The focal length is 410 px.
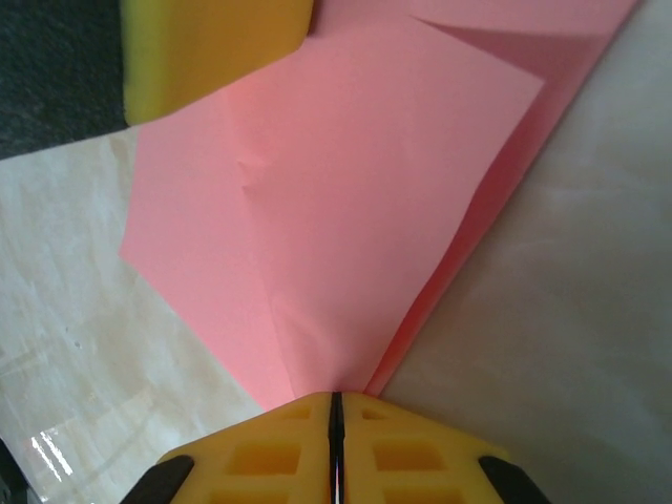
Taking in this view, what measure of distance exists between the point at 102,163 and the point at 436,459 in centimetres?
13.3

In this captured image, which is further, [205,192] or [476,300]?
[205,192]

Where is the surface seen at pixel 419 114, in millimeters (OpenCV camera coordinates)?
(14, -24, 71)

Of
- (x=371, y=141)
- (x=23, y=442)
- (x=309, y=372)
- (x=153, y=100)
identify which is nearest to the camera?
(x=153, y=100)

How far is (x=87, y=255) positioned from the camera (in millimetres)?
157

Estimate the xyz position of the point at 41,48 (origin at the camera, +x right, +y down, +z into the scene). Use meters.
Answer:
(-0.033, -0.023, 0.046)

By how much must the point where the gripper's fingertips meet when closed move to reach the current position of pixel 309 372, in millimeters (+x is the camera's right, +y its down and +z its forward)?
(-7, -7, 7)

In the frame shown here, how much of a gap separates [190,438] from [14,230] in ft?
0.464

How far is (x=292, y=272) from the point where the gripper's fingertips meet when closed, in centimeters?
3.3

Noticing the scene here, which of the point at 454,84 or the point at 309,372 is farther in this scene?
the point at 309,372

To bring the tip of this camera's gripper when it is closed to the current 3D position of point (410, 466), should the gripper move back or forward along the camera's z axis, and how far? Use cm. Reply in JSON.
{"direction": "back", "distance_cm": 2.3}

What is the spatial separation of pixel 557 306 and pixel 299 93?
6.2 centimetres

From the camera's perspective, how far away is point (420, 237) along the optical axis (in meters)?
0.075

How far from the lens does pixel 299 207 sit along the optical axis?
90mm

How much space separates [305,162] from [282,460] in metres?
0.057

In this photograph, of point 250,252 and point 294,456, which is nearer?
point 294,456

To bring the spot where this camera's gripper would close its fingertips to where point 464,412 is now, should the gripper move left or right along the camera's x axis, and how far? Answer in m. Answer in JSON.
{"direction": "right", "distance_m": 0.024}

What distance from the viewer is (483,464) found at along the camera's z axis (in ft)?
0.198

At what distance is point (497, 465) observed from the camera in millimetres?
60

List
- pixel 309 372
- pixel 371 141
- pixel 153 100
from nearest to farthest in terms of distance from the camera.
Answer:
pixel 153 100 < pixel 371 141 < pixel 309 372

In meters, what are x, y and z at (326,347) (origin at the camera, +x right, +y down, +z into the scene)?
(-0.002, 0.021, 0.095)

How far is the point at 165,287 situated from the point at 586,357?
0.114m

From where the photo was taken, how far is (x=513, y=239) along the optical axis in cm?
6.6

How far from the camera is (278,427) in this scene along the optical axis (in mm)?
73

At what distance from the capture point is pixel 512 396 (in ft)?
0.236

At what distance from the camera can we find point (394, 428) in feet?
0.236
